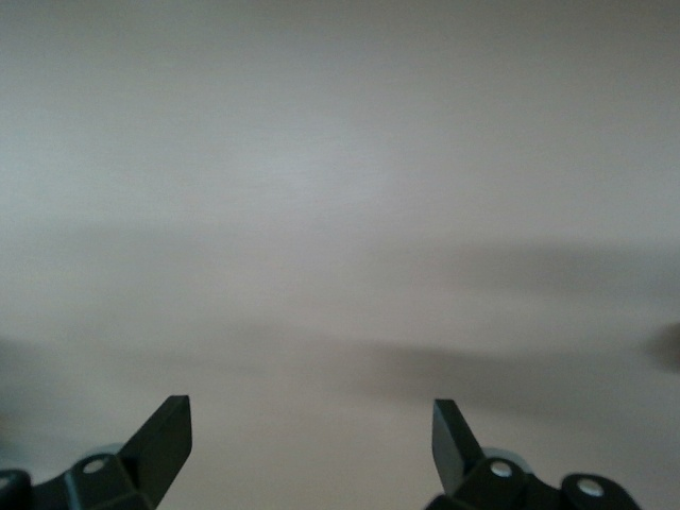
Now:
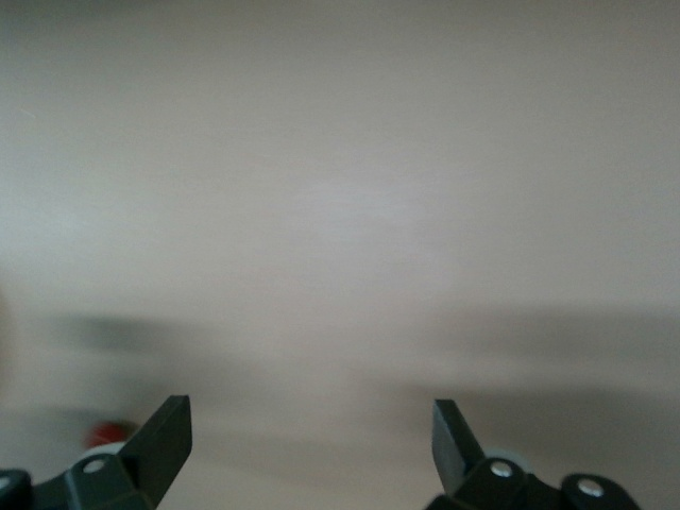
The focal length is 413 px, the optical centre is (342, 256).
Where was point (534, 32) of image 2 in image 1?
[339, 58]
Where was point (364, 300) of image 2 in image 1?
[186, 321]
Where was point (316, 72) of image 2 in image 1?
[132, 84]
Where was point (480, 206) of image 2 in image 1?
[287, 236]
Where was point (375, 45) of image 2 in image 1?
[188, 58]
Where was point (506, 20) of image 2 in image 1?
[312, 42]
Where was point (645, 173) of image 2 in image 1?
[435, 214]
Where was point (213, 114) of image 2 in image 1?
[34, 121]
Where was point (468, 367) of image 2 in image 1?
[277, 389]
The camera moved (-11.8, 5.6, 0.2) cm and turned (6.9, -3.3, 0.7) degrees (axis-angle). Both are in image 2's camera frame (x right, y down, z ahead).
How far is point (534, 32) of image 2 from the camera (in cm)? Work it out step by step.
In image 1: (339, 58)
Lens distortion: small
Without the rotation = (339, 58) rotated by (-6.9, 3.3, -0.7) degrees = (360, 116)
Shift in x = 360 − 534 = -174 px
Pixels from centre = 360 − 342 = 18 px
Depth = (focal length × move right − pixels from centre × move ahead) / shift = (413 × (-11.8) − 18 × 0.2) / (-174) = (-4873.4 − 3.6) / (-174) = -4877 / (-174) = 28.0 cm
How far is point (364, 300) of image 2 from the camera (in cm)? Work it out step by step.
In image 1: (186, 321)
Lens distortion: small
Without the rotation = (186, 321) rotated by (-6.9, 3.3, -0.7) degrees = (210, 373)
Shift in x = 210 − 364 = -154 px
Pixels from centre = 210 − 342 = -132 px
Depth = (focal length × move right − pixels from centre × move ahead) / shift = (413 × (-11.8) − (-132) × 0.2) / (-154) = (-4873.4 − (-26.4)) / (-154) = -4847 / (-154) = 31.5 cm
